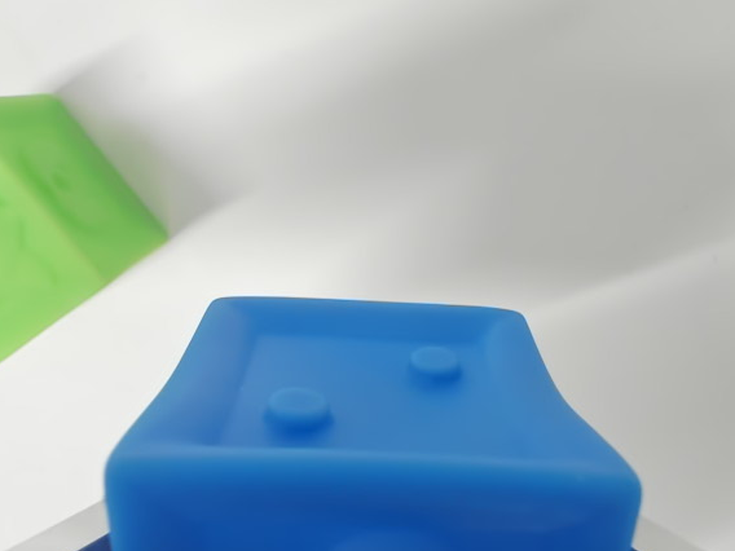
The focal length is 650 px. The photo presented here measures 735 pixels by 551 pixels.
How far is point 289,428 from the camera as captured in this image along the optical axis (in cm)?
7.5

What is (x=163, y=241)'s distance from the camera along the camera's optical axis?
0.695 feet

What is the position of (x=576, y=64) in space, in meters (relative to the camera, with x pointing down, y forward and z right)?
(-0.063, 0.198, 0.063)

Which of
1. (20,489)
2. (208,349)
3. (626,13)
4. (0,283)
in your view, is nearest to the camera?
(208,349)

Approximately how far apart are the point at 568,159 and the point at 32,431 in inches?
8.16

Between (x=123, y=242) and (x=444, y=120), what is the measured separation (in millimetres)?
102

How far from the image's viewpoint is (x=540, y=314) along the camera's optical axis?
22.0 centimetres

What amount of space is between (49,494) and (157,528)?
0.20 metres

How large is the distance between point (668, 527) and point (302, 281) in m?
0.16

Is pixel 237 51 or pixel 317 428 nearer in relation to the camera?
pixel 317 428

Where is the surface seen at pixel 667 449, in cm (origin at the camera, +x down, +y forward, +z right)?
(6.2, 23.3, 10.7)

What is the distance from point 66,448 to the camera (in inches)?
9.40

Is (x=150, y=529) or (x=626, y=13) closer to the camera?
(x=150, y=529)

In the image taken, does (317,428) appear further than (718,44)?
No

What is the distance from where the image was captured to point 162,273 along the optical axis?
8.66 inches

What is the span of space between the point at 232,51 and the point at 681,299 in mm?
164

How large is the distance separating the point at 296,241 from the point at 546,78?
0.304ft

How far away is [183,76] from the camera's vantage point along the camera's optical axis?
7.98 inches

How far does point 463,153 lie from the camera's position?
20.6 cm

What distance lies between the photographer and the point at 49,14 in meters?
0.20

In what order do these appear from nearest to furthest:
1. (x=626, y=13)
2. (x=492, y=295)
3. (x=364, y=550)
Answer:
(x=364, y=550), (x=626, y=13), (x=492, y=295)

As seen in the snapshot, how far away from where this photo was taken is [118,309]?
0.22m

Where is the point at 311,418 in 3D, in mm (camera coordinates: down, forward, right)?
(17, 76, -7)
